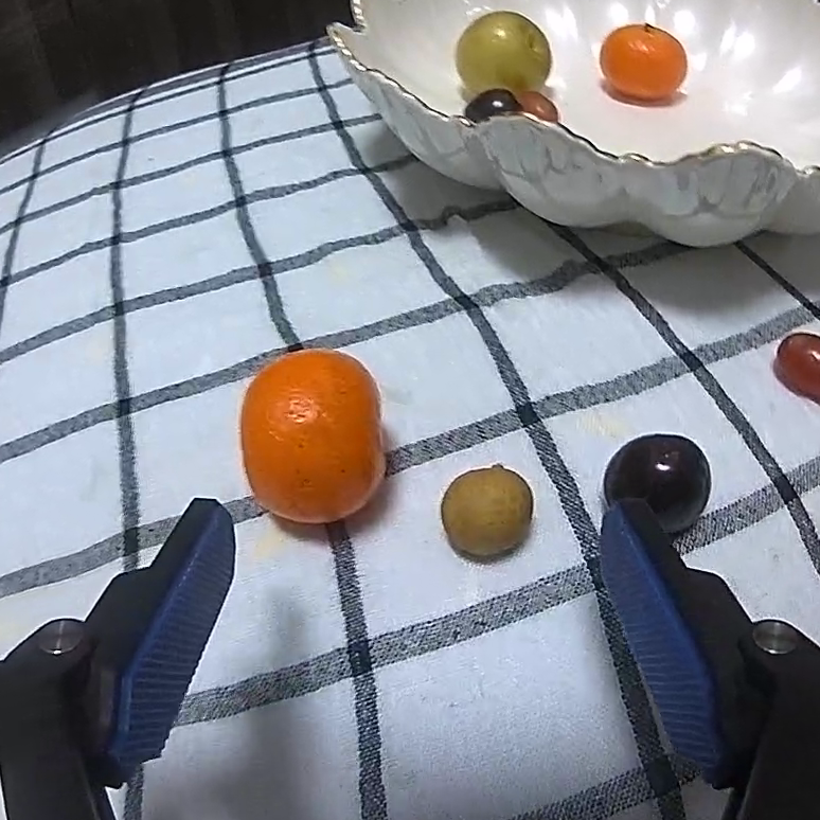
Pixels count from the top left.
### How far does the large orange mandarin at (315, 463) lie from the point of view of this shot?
15.0 cm

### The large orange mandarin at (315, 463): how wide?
3.4 cm

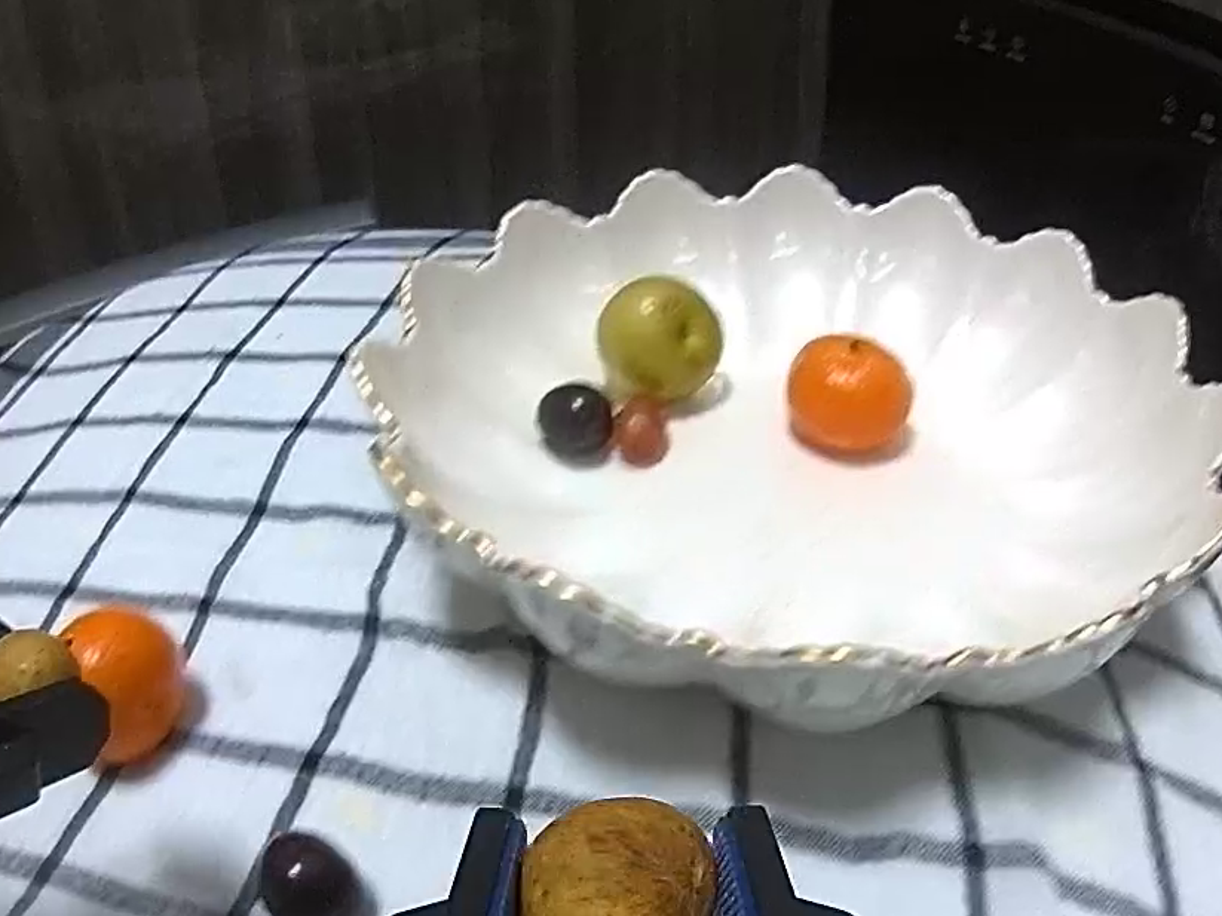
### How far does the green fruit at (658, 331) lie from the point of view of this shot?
32.4 cm

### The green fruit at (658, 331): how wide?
4.6 cm

